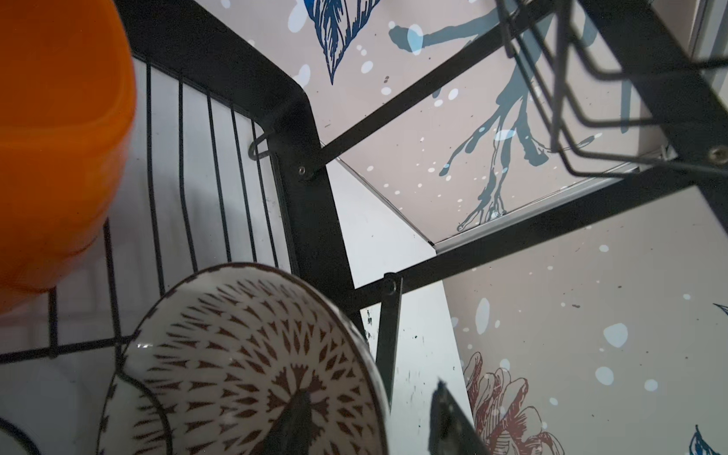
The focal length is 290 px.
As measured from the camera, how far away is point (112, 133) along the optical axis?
7.2 cm

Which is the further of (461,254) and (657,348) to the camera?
(657,348)

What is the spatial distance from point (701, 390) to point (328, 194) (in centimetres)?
53.9

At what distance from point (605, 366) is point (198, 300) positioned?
0.56 meters

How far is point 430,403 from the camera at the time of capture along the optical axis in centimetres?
35.8

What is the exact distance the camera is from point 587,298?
0.48 metres

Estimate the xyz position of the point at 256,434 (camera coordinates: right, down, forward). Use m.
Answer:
(-0.046, 0.084, 0.126)

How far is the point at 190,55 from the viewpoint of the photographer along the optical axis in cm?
18.5

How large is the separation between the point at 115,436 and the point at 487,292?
22.96 inches

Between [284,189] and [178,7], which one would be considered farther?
[284,189]

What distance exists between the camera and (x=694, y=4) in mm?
293

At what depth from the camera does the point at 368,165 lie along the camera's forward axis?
45.7 cm

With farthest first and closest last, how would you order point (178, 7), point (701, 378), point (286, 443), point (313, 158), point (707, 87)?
point (701, 378) > point (313, 158) > point (178, 7) > point (707, 87) > point (286, 443)

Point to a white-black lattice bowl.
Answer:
[228, 361]

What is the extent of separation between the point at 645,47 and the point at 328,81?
297mm

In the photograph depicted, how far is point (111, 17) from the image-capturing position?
80mm

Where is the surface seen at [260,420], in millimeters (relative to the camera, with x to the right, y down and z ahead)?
(-45, 79, 127)

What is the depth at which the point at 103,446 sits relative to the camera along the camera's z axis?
113 mm
